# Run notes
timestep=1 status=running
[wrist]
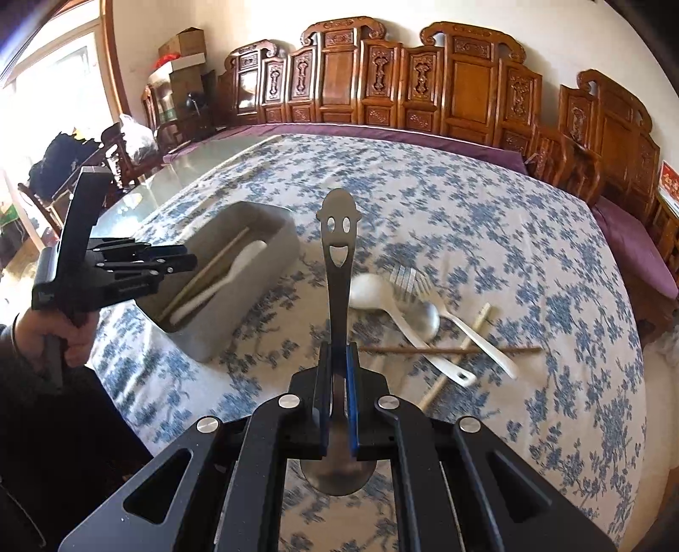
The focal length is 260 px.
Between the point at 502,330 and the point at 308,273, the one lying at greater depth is the point at 308,273.
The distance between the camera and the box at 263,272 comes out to 28.5 cm.
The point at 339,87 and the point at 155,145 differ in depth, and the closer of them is the point at 339,87.
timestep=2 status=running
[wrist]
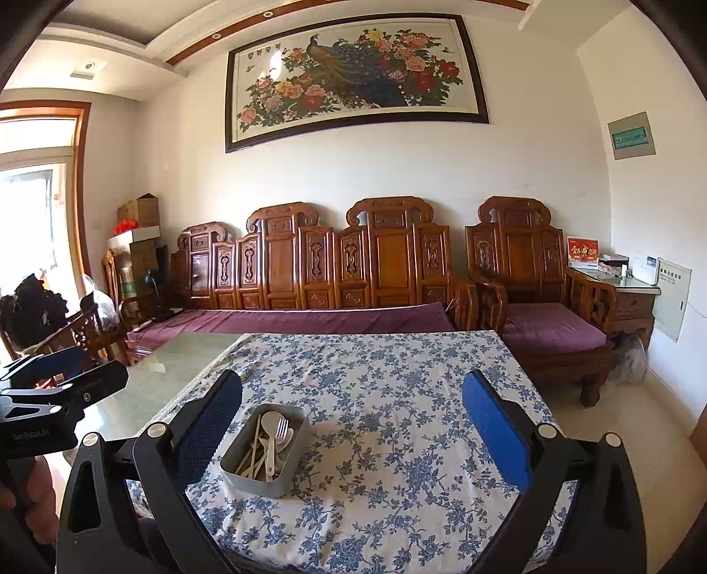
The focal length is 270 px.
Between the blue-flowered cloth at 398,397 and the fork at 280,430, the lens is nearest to the fork.
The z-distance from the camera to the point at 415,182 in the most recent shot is 154.1 cm.
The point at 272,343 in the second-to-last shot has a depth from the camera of 25.6 cm.
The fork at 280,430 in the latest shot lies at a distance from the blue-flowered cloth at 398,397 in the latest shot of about 29.6 cm.
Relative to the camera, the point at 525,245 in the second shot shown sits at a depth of 142.8 cm.
